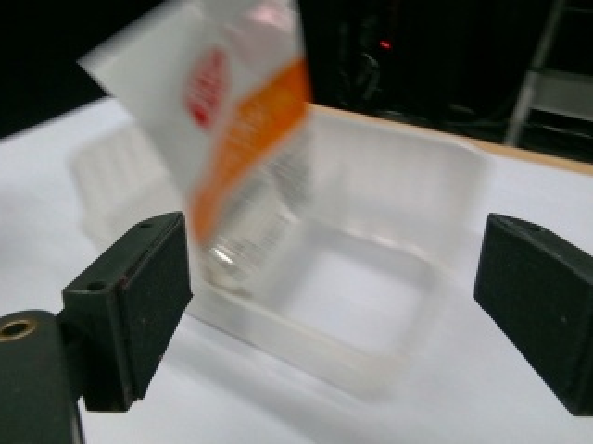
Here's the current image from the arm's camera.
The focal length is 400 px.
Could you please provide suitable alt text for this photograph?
A white and orange package at a pale plastic tray, seen between black gripper fingers.
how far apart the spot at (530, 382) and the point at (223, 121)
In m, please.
0.217m
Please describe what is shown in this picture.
A blurry view between two black gripper fingers shows a white and orange package with a red mark, tilted upright in a pale translucent tray on a white table.
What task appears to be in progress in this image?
Handling a package at a tray
